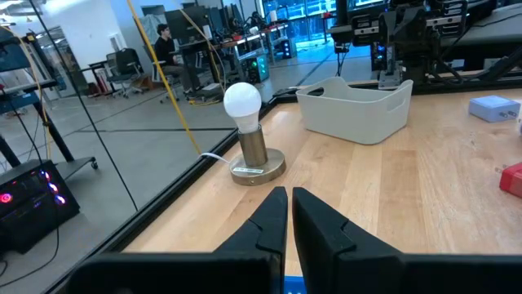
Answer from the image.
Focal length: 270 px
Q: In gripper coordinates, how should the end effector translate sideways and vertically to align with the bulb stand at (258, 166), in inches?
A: Left 0.8 in, then down 4.8 in
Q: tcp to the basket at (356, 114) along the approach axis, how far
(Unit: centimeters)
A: 35.7 cm
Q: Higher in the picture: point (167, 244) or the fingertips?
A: The fingertips
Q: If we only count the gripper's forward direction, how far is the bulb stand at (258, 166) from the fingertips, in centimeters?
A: 31.4 cm
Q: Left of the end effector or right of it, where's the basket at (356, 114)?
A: Right
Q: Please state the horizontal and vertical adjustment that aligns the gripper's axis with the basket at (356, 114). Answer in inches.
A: Right 5.9 in, then down 1.7 in
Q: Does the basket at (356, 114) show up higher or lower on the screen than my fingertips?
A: Higher
